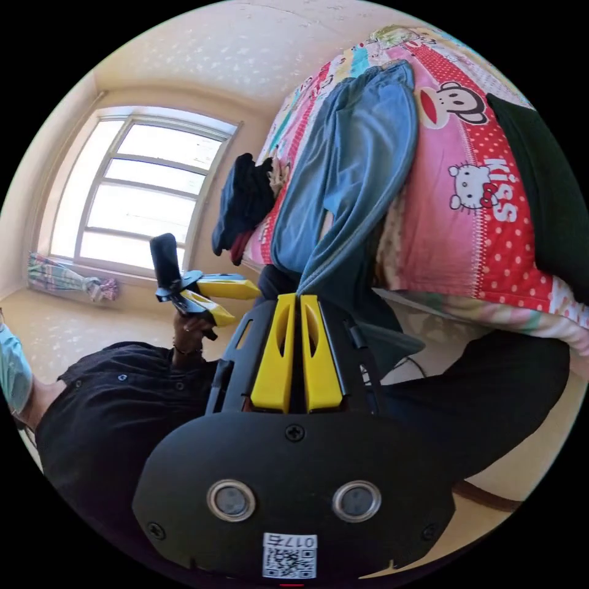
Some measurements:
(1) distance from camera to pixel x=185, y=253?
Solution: 1.38 metres.
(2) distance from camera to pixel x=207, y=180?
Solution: 1.31 metres.
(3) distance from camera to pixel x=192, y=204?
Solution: 1.37 metres.
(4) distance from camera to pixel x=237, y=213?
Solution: 0.62 metres.
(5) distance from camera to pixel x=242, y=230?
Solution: 0.70 metres.
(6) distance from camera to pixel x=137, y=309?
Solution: 1.18 metres.
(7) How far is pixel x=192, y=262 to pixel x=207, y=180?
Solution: 0.82 metres.
